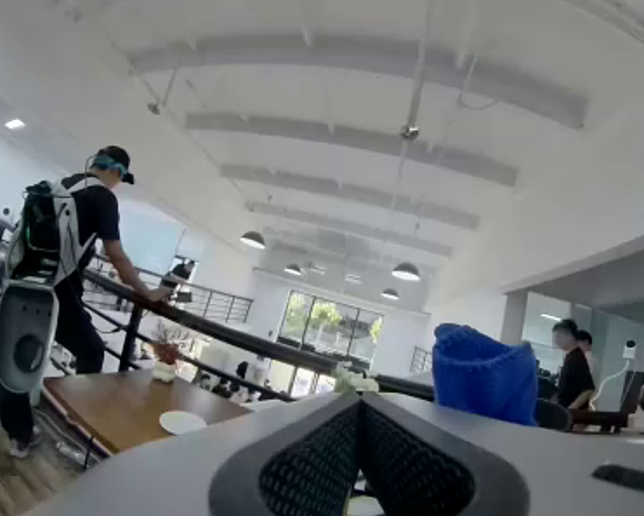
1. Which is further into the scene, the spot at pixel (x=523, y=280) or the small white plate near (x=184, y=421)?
The spot at pixel (x=523, y=280).
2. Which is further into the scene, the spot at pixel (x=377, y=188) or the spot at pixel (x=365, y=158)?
The spot at pixel (x=377, y=188).
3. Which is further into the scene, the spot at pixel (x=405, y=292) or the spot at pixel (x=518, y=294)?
The spot at pixel (x=405, y=292).
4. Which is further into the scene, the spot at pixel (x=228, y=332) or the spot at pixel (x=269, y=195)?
The spot at pixel (x=269, y=195).
